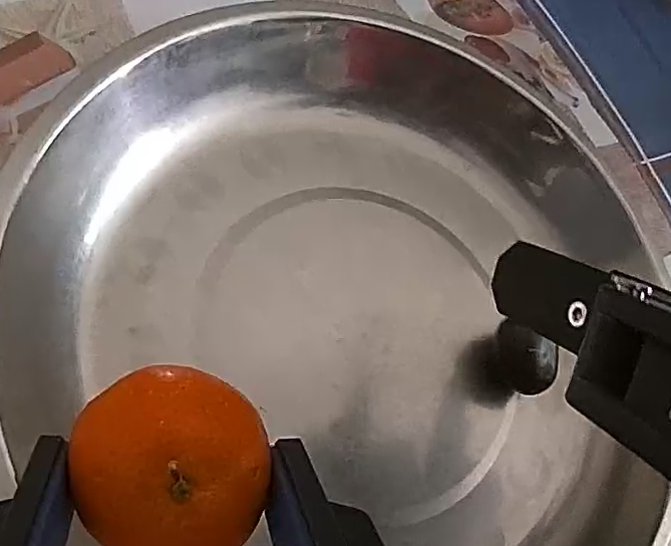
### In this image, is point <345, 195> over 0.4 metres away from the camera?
Nope

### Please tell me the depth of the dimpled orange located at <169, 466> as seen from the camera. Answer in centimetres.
9.6 centimetres

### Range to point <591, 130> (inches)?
11.3 inches

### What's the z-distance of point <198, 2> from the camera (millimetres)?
237 millimetres

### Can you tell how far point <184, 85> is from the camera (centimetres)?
19.2 centimetres

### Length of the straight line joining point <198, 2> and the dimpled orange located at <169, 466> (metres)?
0.205 metres

